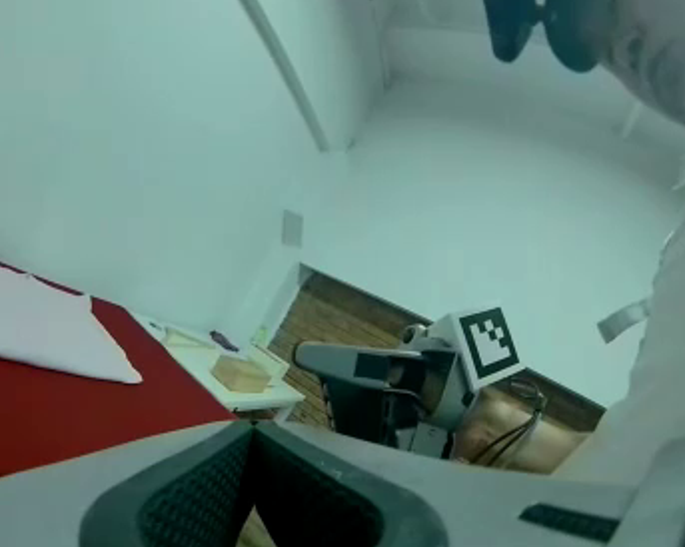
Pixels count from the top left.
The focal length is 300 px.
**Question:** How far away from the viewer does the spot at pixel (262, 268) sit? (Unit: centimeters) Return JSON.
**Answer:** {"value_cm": 178.1}

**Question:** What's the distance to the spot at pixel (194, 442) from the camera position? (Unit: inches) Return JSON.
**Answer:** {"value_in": 3.2}

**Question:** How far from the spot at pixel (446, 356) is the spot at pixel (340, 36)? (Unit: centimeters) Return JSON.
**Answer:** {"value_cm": 188.7}

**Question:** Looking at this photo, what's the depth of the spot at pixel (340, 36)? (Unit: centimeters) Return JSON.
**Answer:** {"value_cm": 150.8}

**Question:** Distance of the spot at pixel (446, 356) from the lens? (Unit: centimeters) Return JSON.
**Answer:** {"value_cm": 24.9}

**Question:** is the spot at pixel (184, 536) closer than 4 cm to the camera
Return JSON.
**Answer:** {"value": false}

